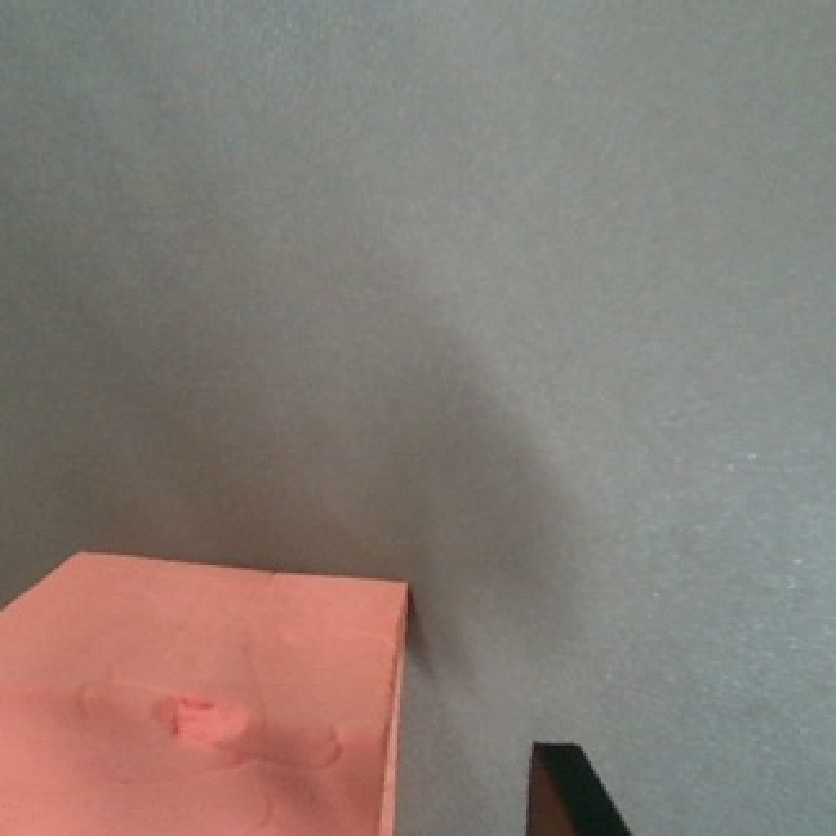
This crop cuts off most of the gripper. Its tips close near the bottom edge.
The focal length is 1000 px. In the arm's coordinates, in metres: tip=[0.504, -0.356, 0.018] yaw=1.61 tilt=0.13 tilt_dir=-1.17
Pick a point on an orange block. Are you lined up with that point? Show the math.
Orange block: at (163, 739)
Where the gripper would land: (236, 799)
Offset right in the picture ≈ -0.003 m
Offset up in the picture ≈ 0.025 m
Picture right, in the arm's axes = (cos(yaw), sin(yaw)) = (cos(1.61), sin(1.61)) = (-0.039, 0.999)
Picture up, in the arm's axes = (-sin(yaw), cos(yaw)) = (-0.999, -0.039)
Move = offset right · picture right + offset up · picture up = -0.003 · (-0.039, 0.999) + 0.025 · (-0.999, -0.039) = (-0.025, -0.004) m
New position = tip + move = (0.504, -0.356) + (-0.025, -0.004) = (0.479, -0.360) m
Distance to move = √((-0.025)² + (-0.004)²) = 0.025 m
Lined up (within 0.02 m)? 0.025 ≥ 0.02, so no
